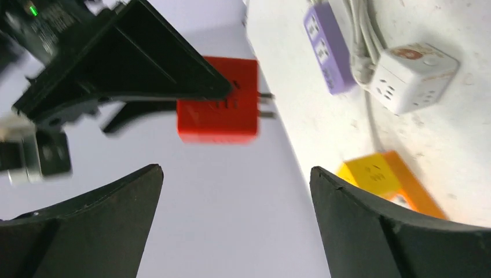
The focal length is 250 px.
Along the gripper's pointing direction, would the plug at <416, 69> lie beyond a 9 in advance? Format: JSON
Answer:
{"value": false}
